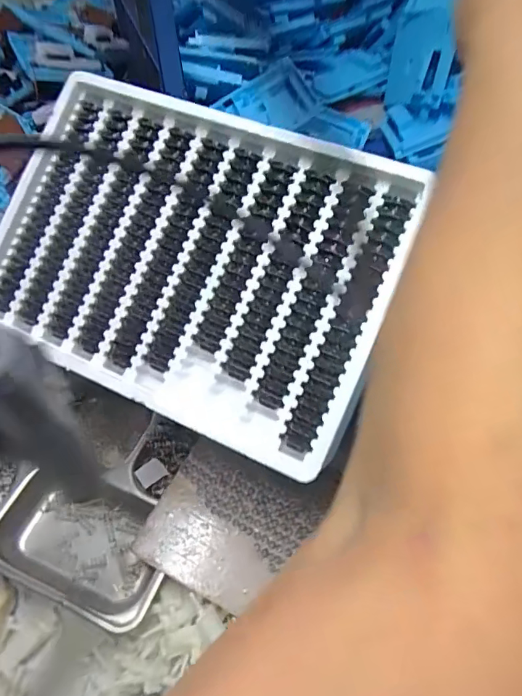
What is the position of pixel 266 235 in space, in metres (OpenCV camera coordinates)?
(0.005, -0.093, 0.396)

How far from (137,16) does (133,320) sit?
65.7 cm

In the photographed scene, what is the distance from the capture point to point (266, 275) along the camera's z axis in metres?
0.392

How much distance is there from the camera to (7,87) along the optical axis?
762 mm

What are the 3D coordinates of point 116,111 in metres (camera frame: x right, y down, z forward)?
(-0.133, -0.217, 0.437)

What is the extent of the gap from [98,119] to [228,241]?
0.180 m

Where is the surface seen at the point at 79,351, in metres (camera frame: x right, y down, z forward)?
(-0.158, 0.003, 0.414)

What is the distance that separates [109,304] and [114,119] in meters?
0.175

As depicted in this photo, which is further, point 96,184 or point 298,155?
point 96,184

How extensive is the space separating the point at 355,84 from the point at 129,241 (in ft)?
2.037

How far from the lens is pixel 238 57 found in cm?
67.6

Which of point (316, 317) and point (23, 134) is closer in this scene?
point (316, 317)

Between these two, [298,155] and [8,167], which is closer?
[298,155]

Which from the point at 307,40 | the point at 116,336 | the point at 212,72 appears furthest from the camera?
the point at 307,40

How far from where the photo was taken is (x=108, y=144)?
43.8 cm

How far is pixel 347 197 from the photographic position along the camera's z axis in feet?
1.269

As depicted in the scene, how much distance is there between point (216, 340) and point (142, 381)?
0.072 m

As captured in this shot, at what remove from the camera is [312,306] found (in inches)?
14.98

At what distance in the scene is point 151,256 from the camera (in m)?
0.413

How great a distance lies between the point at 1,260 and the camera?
1.446 feet

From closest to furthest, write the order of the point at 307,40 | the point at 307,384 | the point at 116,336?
the point at 307,384 → the point at 116,336 → the point at 307,40

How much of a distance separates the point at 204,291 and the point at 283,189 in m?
0.108

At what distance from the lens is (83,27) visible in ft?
2.605
